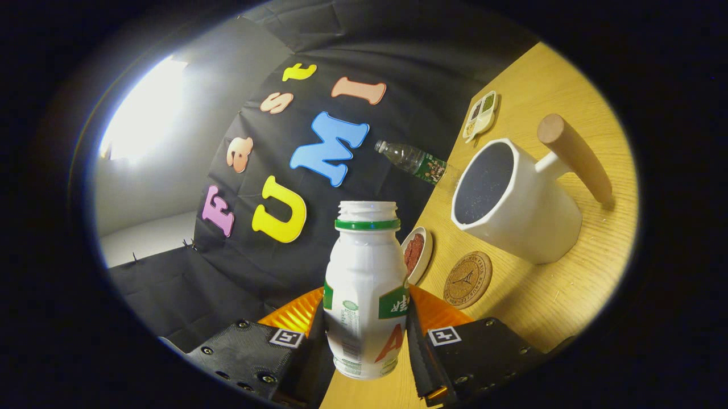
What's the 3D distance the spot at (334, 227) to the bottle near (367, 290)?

about 756 mm

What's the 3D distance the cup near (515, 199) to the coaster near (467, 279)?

about 147 mm

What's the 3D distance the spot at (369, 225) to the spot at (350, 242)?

about 15 mm

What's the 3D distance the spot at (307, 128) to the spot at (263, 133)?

about 304 mm

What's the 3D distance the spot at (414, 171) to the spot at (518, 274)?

about 275 mm

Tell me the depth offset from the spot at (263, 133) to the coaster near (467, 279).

about -678 mm

